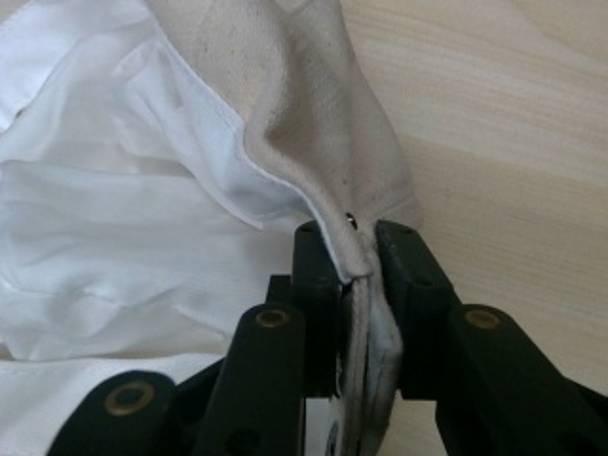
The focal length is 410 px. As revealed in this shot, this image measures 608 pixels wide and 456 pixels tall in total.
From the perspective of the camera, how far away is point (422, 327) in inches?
2.97

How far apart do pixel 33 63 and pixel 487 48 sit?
0.181 meters

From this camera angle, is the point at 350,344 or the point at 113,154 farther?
the point at 113,154

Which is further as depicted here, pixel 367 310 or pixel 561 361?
pixel 561 361

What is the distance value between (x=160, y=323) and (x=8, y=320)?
56mm

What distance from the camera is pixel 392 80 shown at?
0.166m

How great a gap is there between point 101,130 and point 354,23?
0.358 ft

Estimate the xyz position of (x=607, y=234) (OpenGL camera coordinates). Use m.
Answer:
(0.116, -0.003, -0.153)

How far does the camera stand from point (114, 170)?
6.27 inches

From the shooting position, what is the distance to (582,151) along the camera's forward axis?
15.6cm

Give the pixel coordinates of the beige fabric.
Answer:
[333,133]

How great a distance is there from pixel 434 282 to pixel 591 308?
0.117 m

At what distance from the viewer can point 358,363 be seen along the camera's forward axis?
0.079 metres

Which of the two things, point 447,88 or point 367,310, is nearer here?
point 367,310

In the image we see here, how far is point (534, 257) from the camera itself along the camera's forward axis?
0.513ft

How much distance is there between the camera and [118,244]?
149 mm

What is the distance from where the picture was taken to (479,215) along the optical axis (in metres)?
0.160

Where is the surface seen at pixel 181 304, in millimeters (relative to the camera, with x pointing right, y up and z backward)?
(-44, -28, -150)
